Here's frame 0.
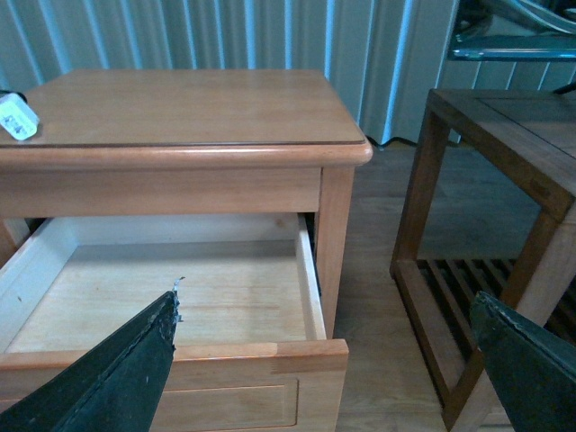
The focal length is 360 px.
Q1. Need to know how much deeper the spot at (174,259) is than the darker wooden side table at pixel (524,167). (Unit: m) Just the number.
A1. 0.109

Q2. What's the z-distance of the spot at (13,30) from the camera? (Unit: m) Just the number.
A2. 1.331

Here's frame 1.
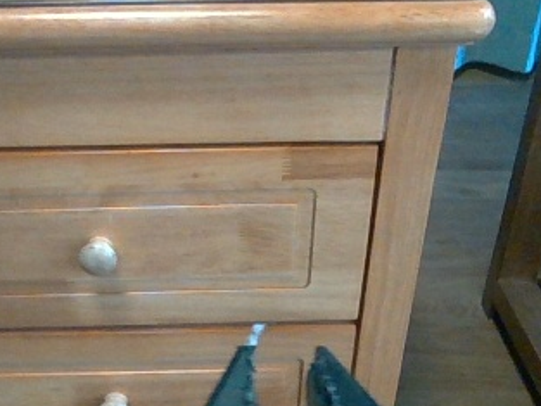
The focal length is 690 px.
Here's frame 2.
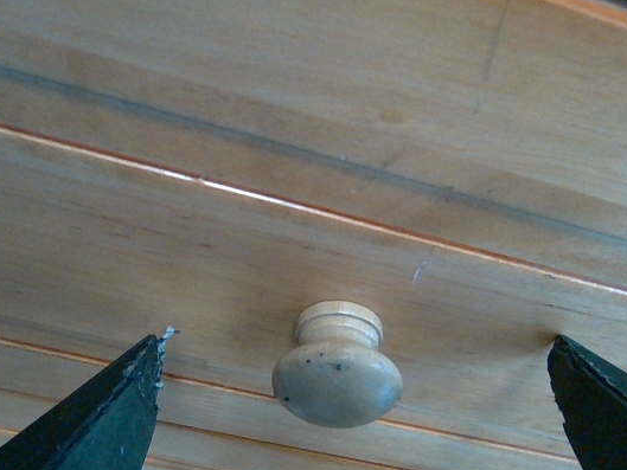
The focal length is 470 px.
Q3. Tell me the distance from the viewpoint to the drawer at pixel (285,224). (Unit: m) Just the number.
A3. 0.086

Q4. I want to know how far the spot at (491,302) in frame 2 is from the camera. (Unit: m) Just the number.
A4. 0.096

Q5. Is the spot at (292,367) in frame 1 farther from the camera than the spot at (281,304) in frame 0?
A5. Yep.

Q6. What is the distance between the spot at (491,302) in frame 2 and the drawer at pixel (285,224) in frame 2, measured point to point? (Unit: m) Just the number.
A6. 0.046

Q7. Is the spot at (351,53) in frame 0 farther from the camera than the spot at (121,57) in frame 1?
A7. Yep.

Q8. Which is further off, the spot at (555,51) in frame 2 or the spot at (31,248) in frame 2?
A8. spot at (31,248) in frame 2

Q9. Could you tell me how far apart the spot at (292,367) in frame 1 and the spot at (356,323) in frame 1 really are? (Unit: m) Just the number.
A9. 0.062

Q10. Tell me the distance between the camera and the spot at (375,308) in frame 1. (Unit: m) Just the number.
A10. 0.514

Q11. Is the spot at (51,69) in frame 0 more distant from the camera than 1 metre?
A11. Yep.

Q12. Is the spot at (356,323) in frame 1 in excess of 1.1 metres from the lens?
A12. Nope.

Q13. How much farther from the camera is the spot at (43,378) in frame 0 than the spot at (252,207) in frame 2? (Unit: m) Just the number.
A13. 0.191

